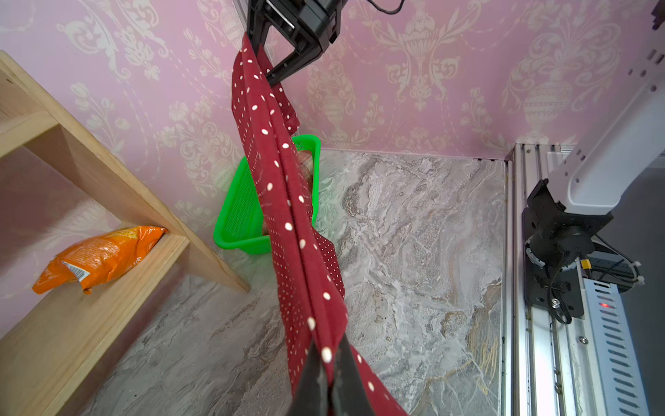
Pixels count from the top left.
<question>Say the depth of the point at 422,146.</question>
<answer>75.1 cm</answer>
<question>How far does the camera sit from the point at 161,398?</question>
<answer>44.9 cm</answer>
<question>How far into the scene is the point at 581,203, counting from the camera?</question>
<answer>30.8 cm</answer>
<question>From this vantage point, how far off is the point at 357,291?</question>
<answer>48.3 cm</answer>
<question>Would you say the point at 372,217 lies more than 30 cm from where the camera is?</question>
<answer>Yes</answer>
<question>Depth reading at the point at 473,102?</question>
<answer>60.7 cm</answer>
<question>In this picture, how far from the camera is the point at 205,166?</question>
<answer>65.7 cm</answer>
